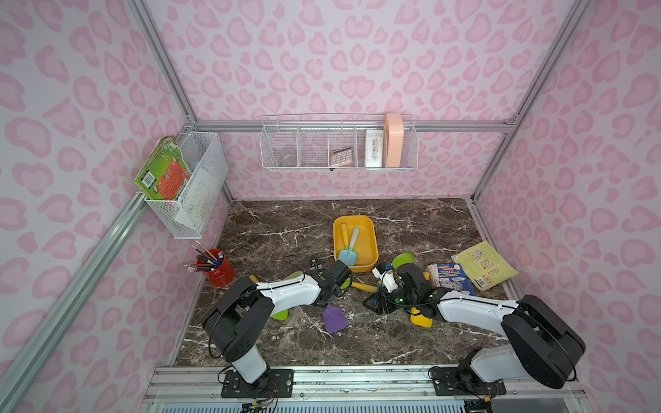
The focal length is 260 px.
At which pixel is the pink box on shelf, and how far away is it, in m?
(394, 129), 0.827 m
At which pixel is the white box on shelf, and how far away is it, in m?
(374, 138), 0.936 m
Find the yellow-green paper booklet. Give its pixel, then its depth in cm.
(480, 262), 100.5 cm
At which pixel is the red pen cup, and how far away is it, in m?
(220, 271), 0.883 m
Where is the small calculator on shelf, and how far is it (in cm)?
(342, 157), 96.0 cm
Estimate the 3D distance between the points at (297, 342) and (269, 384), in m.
0.13
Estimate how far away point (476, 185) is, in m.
1.23
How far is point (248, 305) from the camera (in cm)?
51.6
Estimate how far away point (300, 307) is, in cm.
89.7
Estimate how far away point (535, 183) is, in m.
0.91
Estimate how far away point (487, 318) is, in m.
0.51
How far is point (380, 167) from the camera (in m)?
0.95
